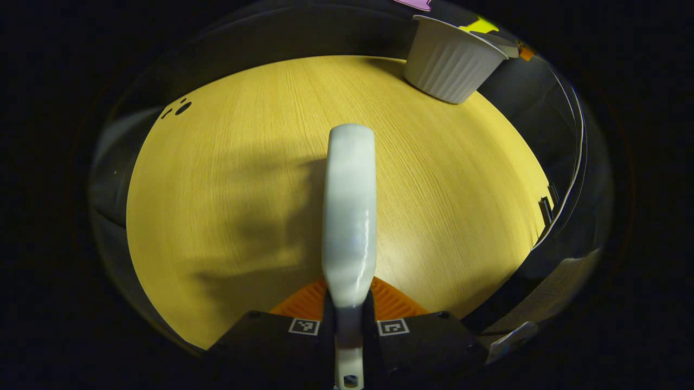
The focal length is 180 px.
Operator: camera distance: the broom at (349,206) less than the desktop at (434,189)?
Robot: Yes.
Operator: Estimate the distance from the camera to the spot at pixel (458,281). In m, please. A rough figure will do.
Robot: About 0.16 m.
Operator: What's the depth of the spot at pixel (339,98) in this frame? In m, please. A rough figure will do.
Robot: About 0.22 m.
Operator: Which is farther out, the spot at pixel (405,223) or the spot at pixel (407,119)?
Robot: The spot at pixel (407,119).
